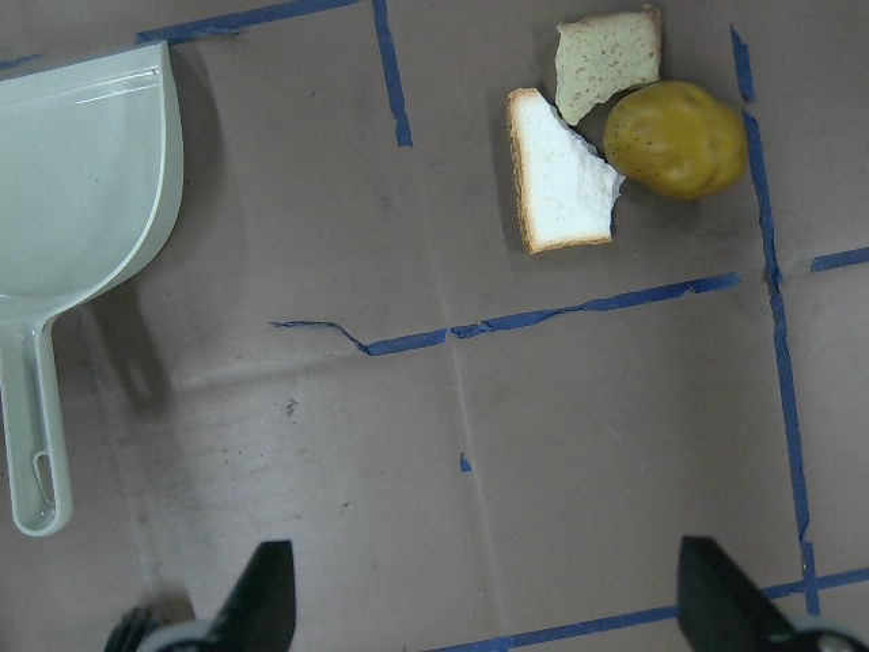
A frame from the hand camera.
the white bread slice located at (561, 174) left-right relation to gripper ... Right
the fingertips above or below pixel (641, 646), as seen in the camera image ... Above
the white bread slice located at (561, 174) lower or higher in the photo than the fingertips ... Higher
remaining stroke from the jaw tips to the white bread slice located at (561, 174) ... 0.280 meters
